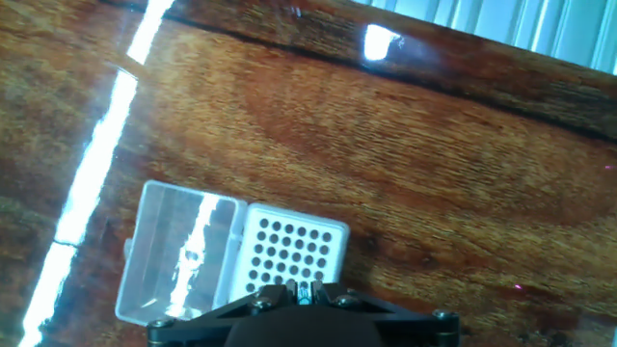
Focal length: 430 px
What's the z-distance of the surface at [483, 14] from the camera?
41.9 centimeters
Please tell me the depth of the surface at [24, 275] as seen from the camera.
41.0 centimeters
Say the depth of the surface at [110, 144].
41.7 centimeters
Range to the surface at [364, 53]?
41.8 centimeters
